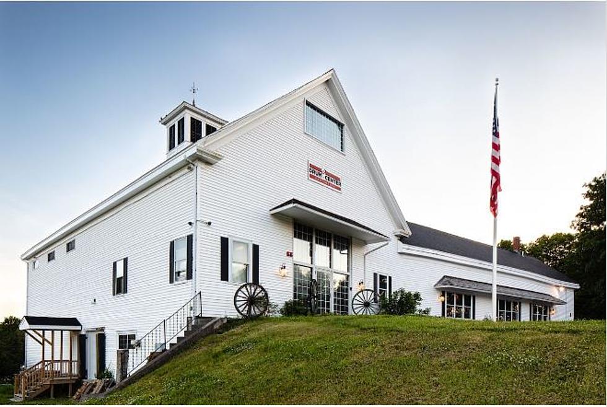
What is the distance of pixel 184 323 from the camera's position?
15164mm

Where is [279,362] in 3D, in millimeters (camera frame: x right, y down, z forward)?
(-465, 3026, 10508)

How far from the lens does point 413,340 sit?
10.7 metres

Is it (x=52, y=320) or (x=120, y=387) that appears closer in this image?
(x=120, y=387)

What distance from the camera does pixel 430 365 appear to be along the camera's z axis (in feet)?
29.7

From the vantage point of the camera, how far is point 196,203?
51.3ft

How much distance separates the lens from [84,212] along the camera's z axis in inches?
851

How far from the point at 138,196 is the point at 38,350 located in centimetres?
1313

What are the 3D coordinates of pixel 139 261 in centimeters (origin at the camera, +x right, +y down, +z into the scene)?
(-542, 192, 1820)

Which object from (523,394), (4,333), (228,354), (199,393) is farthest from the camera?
(4,333)

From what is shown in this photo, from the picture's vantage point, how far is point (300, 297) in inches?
739

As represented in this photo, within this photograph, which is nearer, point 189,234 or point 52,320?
point 189,234

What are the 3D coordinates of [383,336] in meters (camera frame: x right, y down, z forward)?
(1.63, 2.71, 11.30)

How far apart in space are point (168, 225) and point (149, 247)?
1.47 m

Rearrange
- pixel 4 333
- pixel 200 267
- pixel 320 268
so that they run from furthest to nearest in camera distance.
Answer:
pixel 4 333
pixel 320 268
pixel 200 267

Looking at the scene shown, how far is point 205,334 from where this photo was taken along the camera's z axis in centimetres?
1425

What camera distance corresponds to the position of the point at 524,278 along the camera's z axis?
109 feet

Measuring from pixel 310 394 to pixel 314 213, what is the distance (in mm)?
9537

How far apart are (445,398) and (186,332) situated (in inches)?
327

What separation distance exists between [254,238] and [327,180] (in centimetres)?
489

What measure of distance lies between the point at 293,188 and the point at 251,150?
2359 mm

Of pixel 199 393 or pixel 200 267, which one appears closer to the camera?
pixel 199 393

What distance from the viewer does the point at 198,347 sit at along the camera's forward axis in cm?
1353
